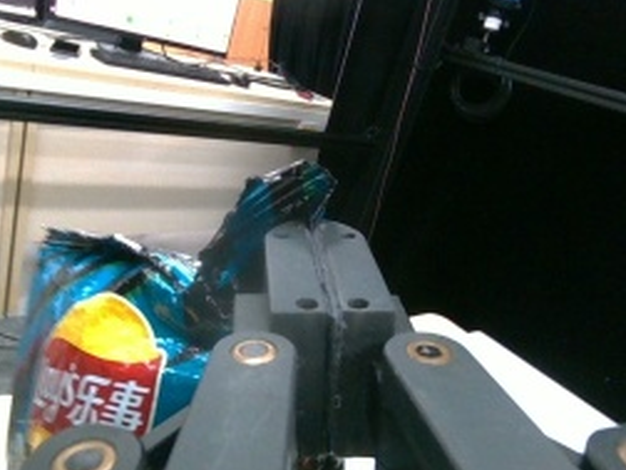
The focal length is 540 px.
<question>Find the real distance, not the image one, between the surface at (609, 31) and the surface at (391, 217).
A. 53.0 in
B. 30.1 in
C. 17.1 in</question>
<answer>B</answer>
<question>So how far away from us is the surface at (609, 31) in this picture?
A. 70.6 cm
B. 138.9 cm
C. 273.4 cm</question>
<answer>B</answer>
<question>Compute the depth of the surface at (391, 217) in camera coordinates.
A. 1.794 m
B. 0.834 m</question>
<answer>A</answer>
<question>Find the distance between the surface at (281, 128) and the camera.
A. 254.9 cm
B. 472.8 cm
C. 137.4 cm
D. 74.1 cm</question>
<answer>C</answer>
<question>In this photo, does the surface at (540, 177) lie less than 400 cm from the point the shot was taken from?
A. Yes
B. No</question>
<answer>A</answer>
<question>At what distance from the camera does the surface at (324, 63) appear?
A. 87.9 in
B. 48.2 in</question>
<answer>A</answer>
